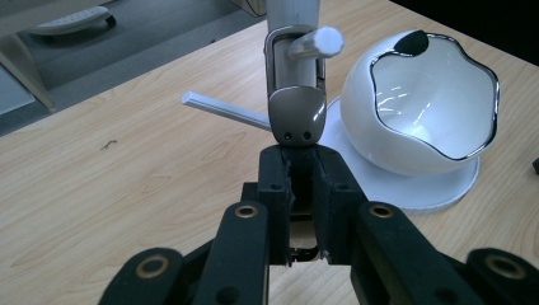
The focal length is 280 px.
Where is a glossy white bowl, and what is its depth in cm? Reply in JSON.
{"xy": [422, 120], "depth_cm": 29.9}
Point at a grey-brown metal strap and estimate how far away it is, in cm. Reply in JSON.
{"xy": [293, 106], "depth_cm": 10.8}
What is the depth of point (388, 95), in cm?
29.8
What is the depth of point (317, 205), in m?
0.10
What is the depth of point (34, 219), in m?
0.28
